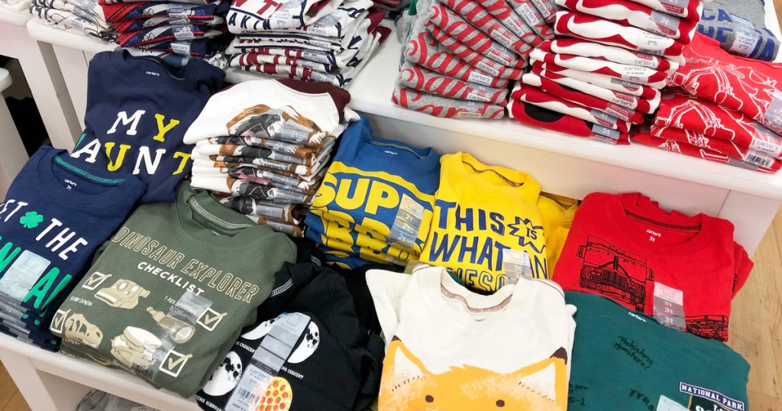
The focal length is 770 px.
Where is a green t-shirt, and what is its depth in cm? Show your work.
Position in the image: (172, 291)
Opposite edges: (74, 354), (269, 228)
Apparent size = √((269 − 74)² + (354 − 228)²) = 232 px
Actual size ≈ 28.0 cm
Distance from the camera = focal length × actual size ÷ apparent size = 770 × 28.0 ÷ 232 = 92.9 cm
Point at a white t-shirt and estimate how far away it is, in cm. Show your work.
Position in the image: (471, 343)
Opposite edges: (382, 328), (568, 357)
Apparent size = √((568 − 382)² + (357 − 328)²) = 188 px
Actual size ≈ 21.7 cm
Distance from the camera = focal length × actual size ÷ apparent size = 770 × 21.7 ÷ 188 = 88.9 cm
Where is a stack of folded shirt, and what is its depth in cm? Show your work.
Position in the image: (267, 147)
Opposite edges: (213, 192), (339, 88)
Apparent size = √((339 − 213)² + (192 − 88)²) = 163 px
Actual size ≈ 21.7 cm
Distance from the camera = focal length × actual size ÷ apparent size = 770 × 21.7 ÷ 163 = 102.5 cm
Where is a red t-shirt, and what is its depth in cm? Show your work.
Position in the image: (654, 258)
Opposite edges: (570, 233), (742, 285)
Apparent size = √((742 − 570)² + (285 − 233)²) = 180 px
Actual size ≈ 23.4 cm
Distance from the camera = focal length × actual size ÷ apparent size = 770 × 23.4 ÷ 180 = 100.1 cm
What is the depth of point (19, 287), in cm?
91.5
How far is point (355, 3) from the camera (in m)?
1.112
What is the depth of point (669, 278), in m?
0.987
